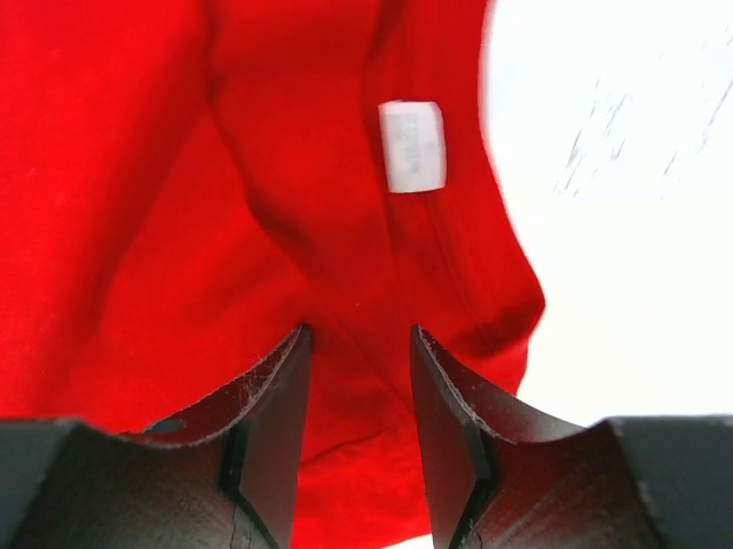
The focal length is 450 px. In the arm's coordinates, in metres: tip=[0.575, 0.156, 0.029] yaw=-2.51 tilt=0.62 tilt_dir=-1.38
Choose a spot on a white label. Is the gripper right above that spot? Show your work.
White label: at (414, 142)
Going straight down, the gripper lands at: (355, 333)
Error right in the image ≈ 0.019 m
Error up in the image ≈ 0.063 m
Image right, in the arm's axes = (cos(yaw), sin(yaw)) = (cos(-2.51), sin(-2.51)) = (-0.807, -0.590)
Image up, in the arm's axes = (-sin(yaw), cos(yaw)) = (0.590, -0.807)
Move = error right · image right + error up · image up = 0.019 · (-0.807, -0.590) + 0.063 · (0.590, -0.807) = (0.022, -0.062) m
New position = tip + move = (0.575, 0.156) + (0.022, -0.062) = (0.597, 0.094) m
Length of the move = √(0.022² + (-0.062)²) = 0.066 m
Lined up (within 0.02 m)? 0.066 ≥ 0.02, so no
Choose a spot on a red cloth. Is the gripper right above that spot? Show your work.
Red cloth: at (199, 206)
Going straight down, the gripper lands at: (355, 333)
Error right in the image ≈ -0.046 m
Error up in the image ≈ 0.044 m
Image right, in the arm's axes = (cos(yaw), sin(yaw)) = (cos(-2.51), sin(-2.51)) = (-0.807, -0.590)
Image up, in the arm's axes = (-sin(yaw), cos(yaw)) = (0.590, -0.807)
Move = error right · image right + error up · image up = -0.046 · (-0.807, -0.590) + 0.044 · (0.590, -0.807) = (0.063, -0.008) m
New position = tip + move = (0.575, 0.156) + (0.063, -0.008) = (0.638, 0.148) m
Length of the move = √(0.063² + (-0.008)²) = 0.064 m
Lined up (within 0.02 m)? 0.064 ≥ 0.02, so no
